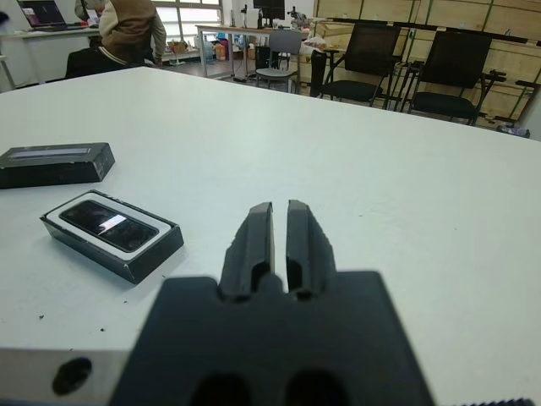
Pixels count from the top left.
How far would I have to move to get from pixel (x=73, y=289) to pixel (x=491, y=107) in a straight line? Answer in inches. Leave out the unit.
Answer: 139.3
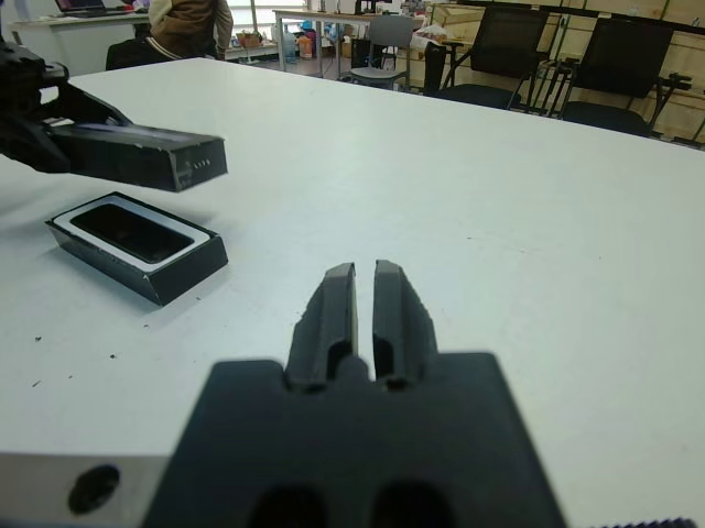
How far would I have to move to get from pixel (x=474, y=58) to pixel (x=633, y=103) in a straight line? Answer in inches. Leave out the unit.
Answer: 49.1
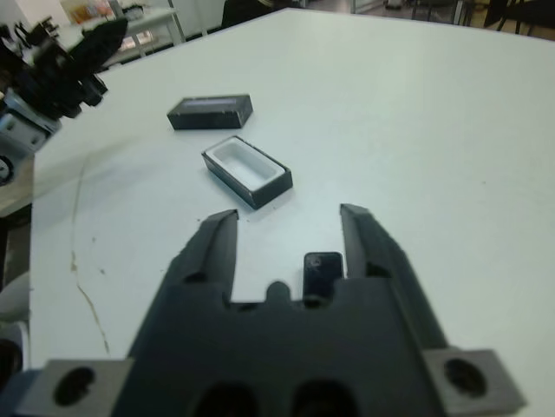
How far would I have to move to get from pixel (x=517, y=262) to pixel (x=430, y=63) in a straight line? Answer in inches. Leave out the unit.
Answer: 16.5
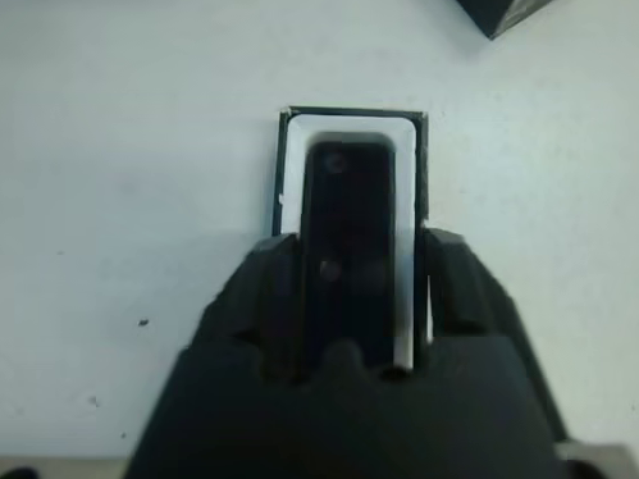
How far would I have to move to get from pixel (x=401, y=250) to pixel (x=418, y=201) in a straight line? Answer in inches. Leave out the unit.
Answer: 0.7
